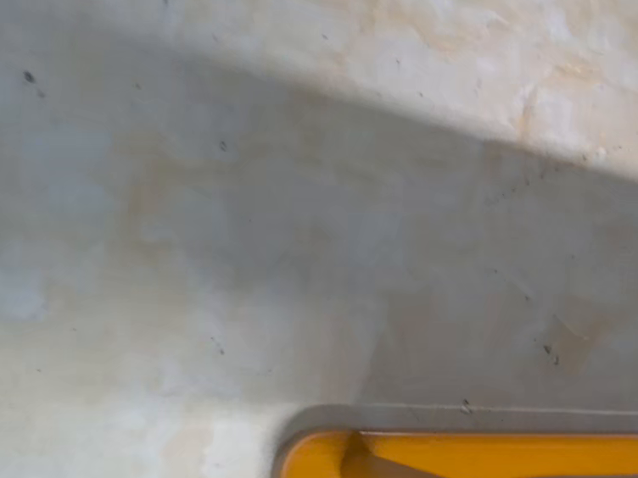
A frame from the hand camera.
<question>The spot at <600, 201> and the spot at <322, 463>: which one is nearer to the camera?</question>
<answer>the spot at <322, 463></answer>
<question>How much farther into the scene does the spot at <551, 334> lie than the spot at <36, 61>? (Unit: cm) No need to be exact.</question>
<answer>4 centimeters</answer>
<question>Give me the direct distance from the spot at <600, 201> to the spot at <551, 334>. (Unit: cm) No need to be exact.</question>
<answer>8 centimeters</answer>
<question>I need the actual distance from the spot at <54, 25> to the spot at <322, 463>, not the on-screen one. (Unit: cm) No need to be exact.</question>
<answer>17 centimeters</answer>
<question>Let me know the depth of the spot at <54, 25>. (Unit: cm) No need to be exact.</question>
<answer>23 centimeters</answer>
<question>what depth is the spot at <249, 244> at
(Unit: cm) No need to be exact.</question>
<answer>23 centimeters</answer>
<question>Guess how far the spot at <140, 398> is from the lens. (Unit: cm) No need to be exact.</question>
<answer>21 centimeters</answer>
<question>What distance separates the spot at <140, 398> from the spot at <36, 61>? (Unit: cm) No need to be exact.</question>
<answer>11 centimeters</answer>
